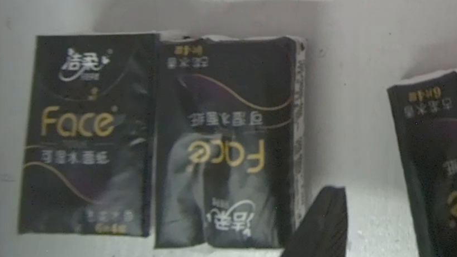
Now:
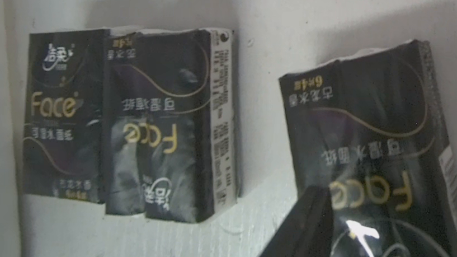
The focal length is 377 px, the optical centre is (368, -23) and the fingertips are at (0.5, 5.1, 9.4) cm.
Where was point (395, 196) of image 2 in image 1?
out of view
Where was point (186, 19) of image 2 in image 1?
[241, 26]
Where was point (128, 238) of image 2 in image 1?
out of view
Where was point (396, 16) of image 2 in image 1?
out of view
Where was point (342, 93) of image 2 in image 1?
out of view
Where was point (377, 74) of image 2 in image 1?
out of view
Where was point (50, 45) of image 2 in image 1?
[70, 50]
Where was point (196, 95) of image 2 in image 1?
[284, 108]
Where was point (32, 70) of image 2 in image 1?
[41, 80]
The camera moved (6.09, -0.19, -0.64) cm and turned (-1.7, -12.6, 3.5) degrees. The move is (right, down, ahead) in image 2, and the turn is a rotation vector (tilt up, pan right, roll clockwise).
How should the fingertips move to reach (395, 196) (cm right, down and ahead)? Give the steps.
Match in image 1: out of view, so can't triangulate
Depth ~ 10.0 cm
Right of the camera ~ 0.7 cm
Down from the camera ~ 5.4 cm
From the fingertips = (right, down, depth) - fingertips = (0.7, 5.4, 10.0) - (0.5, 5.1, 9.4) = (0.2, 0.3, 0.6) cm
Would closing now pinch that exact spot? yes
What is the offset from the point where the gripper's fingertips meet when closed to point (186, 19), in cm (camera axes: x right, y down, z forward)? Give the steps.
Match in image 1: (241, 26)
Lens distortion: small
Without the rotation = (241, 26) rotated by (1.7, 12.6, -3.5) degrees = (331, 17)
Parallax in x = 331 - 186 = 145 px
Pixels from centre = 331 - 368 = -37 px
Depth = (focal length * move right - pixels from centre * move ahead) / parallax = (377 * 6.09 - (-37) * (-0.64)) / 145 = (2295.93 - 23.68) / 145 = 2272.25 / 145 = 15.7 cm
Right of the camera ~ -7.6 cm
Down from the camera ~ 1.6 cm
From the fingertips = (right, down, depth) - fingertips = (-7.6, 1.6, 15.7) - (0.5, 5.1, 9.4) = (-8.1, -3.5, 6.3) cm
Would closing now pinch that exact spot? no
